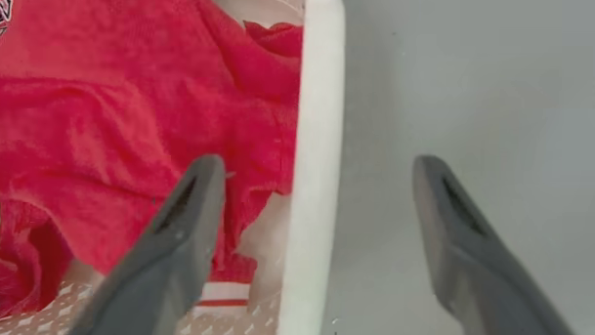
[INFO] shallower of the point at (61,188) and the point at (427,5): the point at (61,188)
